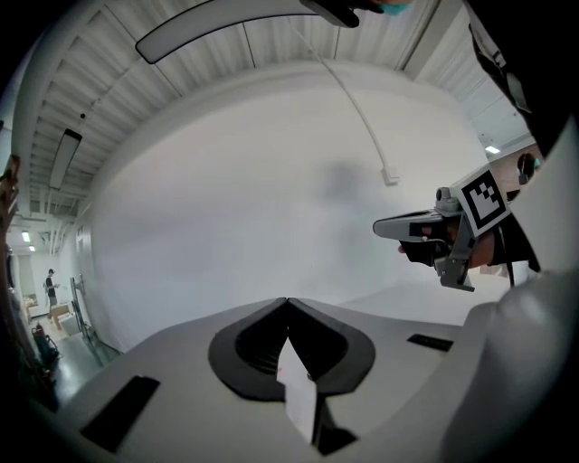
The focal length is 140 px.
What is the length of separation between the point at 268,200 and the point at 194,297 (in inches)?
27.53

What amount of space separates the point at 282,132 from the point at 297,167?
0.237 meters

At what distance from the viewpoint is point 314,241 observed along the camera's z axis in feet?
2.080

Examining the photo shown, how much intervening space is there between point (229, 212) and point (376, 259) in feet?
2.564

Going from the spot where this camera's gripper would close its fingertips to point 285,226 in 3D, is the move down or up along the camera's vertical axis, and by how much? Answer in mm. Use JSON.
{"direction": "up", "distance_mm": 75}

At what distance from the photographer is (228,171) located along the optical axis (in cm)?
66.5

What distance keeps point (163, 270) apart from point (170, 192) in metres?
0.504

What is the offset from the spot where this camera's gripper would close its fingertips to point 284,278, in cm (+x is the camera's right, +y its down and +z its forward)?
(-2.4, 17.8, 52.5)

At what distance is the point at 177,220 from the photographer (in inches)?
26.65

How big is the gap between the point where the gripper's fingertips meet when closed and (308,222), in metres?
0.544

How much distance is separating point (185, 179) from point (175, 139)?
0.392 m

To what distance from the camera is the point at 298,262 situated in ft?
2.081

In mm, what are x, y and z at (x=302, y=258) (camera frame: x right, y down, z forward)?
(69, 129, 634)

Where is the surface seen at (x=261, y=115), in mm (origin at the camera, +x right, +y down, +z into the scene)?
(-155, -692, 664)

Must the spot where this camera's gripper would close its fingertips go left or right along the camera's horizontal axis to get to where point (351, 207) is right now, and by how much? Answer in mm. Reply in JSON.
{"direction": "right", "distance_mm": 303}

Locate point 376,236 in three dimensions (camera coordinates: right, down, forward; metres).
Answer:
(0.446, 0.027, 0.616)

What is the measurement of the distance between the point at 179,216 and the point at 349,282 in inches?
39.29

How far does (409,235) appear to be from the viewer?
0.158m

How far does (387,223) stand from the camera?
191mm

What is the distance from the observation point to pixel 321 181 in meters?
0.640

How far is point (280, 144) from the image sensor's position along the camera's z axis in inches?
25.74

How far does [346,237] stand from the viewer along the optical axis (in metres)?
0.626
